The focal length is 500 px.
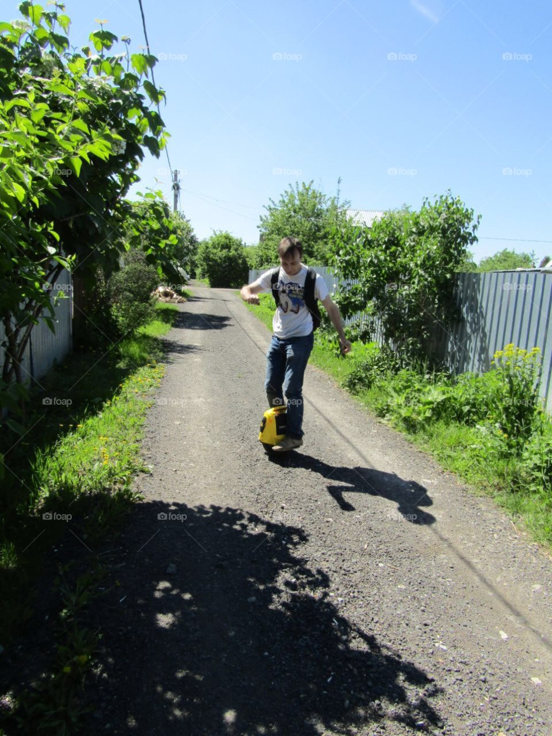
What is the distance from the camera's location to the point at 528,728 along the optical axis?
2088 millimetres

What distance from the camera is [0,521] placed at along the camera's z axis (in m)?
3.24

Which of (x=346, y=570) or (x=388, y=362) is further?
(x=388, y=362)

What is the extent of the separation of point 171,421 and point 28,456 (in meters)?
1.73

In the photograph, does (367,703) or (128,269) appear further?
(128,269)

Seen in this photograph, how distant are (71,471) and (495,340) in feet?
17.0

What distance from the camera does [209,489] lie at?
416cm

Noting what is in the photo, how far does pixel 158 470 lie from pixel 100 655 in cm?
220

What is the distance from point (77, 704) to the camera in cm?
207

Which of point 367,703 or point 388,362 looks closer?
point 367,703

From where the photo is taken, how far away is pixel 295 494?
4105 millimetres

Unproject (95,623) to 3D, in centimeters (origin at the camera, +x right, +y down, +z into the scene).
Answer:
(-91, 129, 251)

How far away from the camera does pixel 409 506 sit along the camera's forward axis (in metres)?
4.07

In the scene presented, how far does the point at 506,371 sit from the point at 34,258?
4.61m

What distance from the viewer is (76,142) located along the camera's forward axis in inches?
113

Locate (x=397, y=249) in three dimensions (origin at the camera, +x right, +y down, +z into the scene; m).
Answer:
(1.90, -1.85, 7.80)

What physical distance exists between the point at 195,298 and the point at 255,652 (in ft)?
87.8

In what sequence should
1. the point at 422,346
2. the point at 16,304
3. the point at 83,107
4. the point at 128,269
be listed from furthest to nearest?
the point at 128,269
the point at 422,346
the point at 83,107
the point at 16,304

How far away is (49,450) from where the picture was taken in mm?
4672

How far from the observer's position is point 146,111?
3.58 metres

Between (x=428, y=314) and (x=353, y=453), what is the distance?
3416 millimetres

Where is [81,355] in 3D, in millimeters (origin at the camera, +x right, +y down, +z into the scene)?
(-3823, -254, 9773)

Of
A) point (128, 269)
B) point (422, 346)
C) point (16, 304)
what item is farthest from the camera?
point (128, 269)
